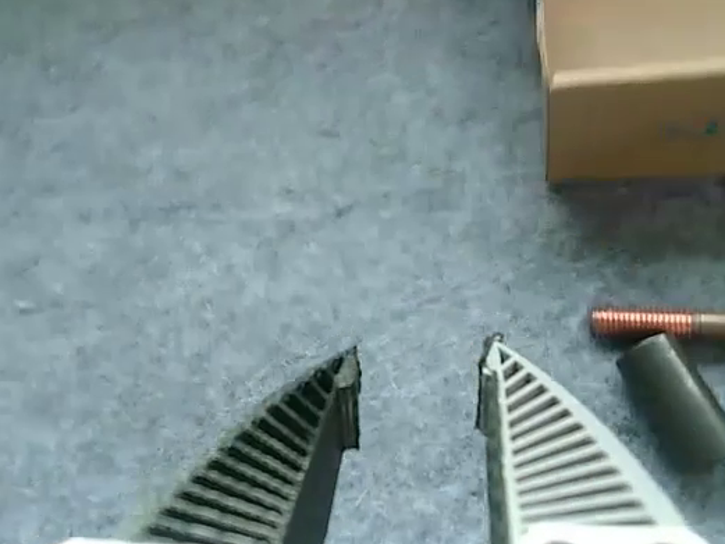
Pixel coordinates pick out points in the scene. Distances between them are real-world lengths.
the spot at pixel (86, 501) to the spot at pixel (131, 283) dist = 3.0 in
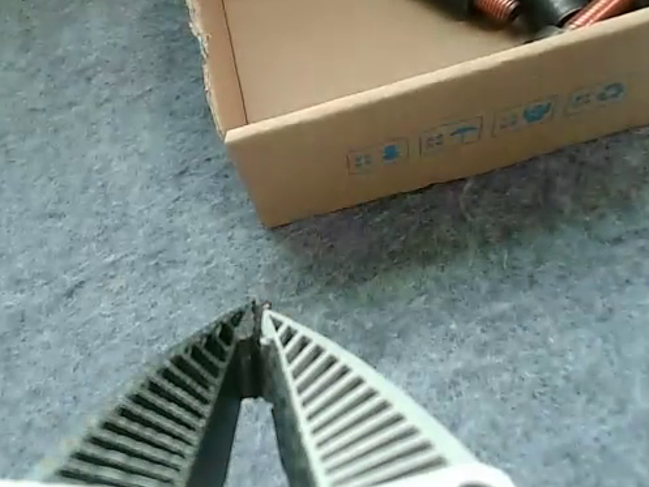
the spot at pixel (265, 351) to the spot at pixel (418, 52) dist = 6.0 in
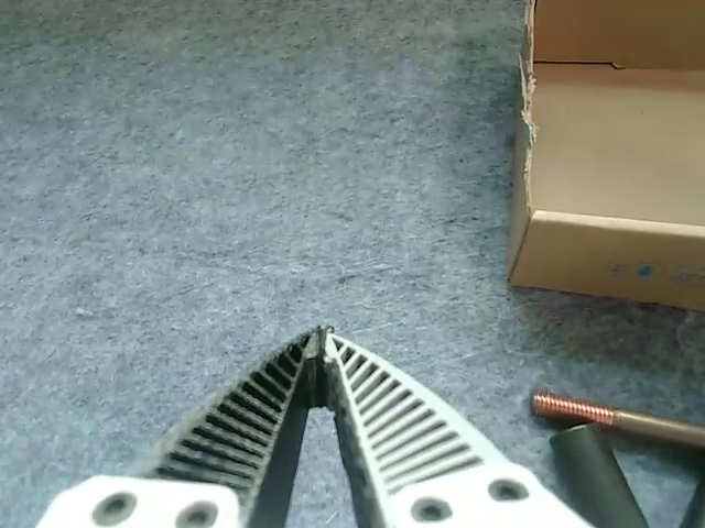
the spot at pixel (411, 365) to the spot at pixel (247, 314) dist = 3.1 in
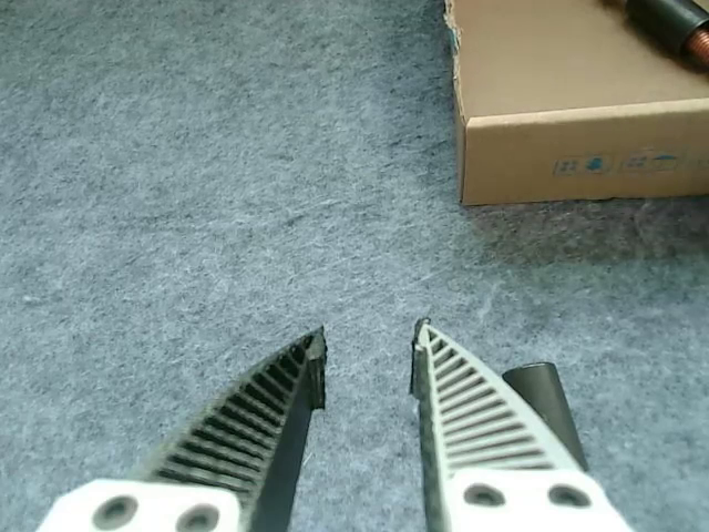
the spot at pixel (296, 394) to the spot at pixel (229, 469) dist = 1.0 in
